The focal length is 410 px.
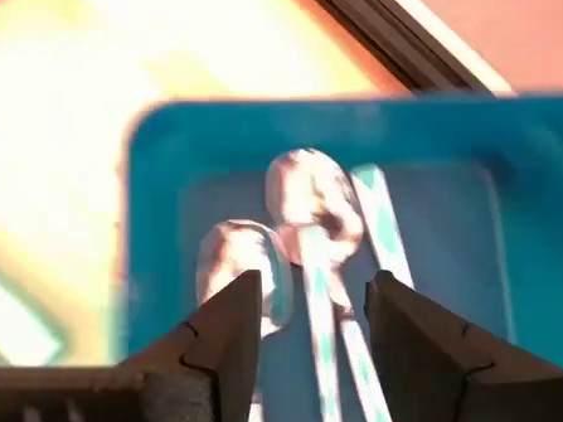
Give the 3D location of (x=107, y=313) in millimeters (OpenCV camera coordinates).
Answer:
(-89, 52, 204)

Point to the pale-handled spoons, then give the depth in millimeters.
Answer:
(310,253), 208 millimeters

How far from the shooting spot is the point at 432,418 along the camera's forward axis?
6.8 centimetres

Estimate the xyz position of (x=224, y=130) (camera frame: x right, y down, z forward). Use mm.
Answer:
(-25, -35, 177)

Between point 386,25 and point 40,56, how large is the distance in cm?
19.7

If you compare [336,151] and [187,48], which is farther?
[187,48]

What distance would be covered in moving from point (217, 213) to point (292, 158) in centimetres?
4.9

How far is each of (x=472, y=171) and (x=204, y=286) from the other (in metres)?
0.16

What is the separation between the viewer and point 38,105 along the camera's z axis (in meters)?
0.22

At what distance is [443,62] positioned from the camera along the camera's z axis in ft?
0.79

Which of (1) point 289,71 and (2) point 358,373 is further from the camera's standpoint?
(1) point 289,71

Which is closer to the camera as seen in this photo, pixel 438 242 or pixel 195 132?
pixel 195 132

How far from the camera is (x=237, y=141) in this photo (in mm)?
188

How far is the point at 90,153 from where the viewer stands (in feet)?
0.72

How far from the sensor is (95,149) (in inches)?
8.69

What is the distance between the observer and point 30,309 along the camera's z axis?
200 millimetres

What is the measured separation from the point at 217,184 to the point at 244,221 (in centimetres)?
2.5

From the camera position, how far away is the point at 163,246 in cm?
18.7
